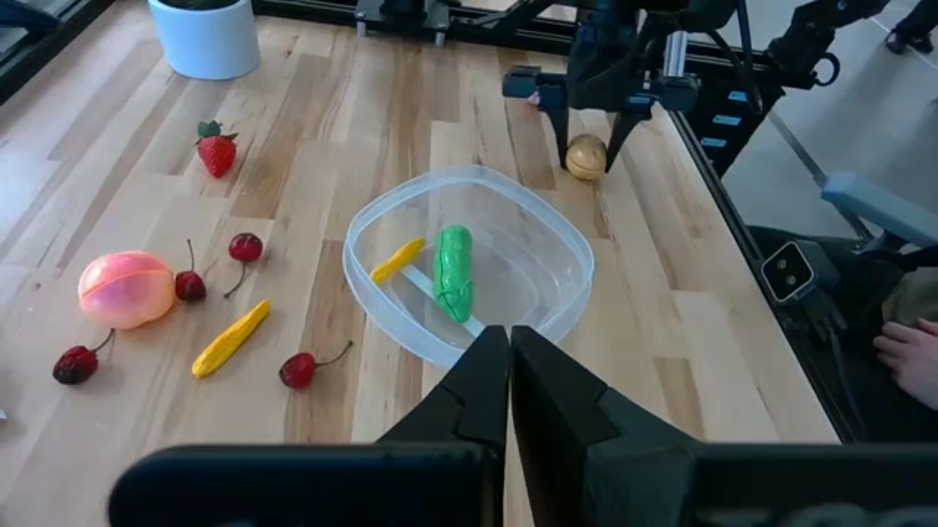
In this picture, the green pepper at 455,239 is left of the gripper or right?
Left.
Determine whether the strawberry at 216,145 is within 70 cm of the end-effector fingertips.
Yes.
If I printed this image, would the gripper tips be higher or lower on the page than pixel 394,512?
Higher.
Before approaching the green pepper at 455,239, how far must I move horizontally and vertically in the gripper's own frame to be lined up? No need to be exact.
Left by 3 cm, then down by 6 cm.
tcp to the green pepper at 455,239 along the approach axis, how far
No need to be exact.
Around 28 cm.
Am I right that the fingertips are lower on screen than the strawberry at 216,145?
Yes.
